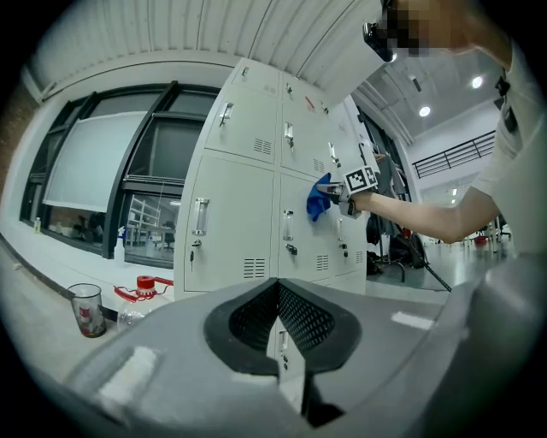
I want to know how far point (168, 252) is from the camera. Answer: 892 mm.
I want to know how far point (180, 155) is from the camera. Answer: 984 mm.
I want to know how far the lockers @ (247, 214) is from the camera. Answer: 405 mm.
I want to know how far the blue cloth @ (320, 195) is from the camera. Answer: 456 mm.
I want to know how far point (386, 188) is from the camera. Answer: 1157 mm.
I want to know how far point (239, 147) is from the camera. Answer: 426 mm.
